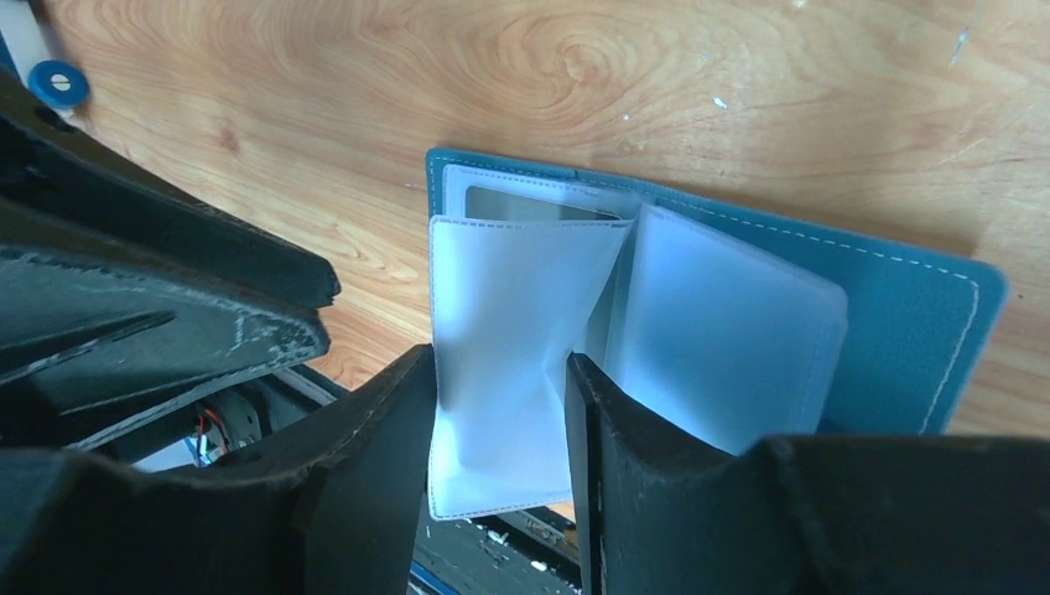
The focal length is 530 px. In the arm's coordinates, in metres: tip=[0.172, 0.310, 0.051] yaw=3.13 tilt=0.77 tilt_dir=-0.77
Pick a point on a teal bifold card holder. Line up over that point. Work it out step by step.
Teal bifold card holder: at (770, 322)
Where the gripper would land: (498, 358)
Error right in the picture ≈ 0.067 m
Error up in the picture ≈ 0.025 m
Picture right, in the arm's axes = (cos(yaw), sin(yaw)) = (cos(3.13), sin(3.13)) = (-1.000, 0.012)
Picture up, in the arm's axes = (-sin(yaw), cos(yaw)) = (-0.012, -1.000)
Move = error right · picture right + error up · picture up = 0.067 · (-1.000, 0.012) + 0.025 · (-0.012, -1.000) = (-0.067, -0.024) m
Goal = tip + move = (0.172, 0.310) + (-0.067, -0.024) = (0.105, 0.286) m
Length of the move = √((-0.067)² + (-0.024)²) = 0.071 m
Lined up before the move (within 0.02 m)? 0.071 ≥ 0.02, so no
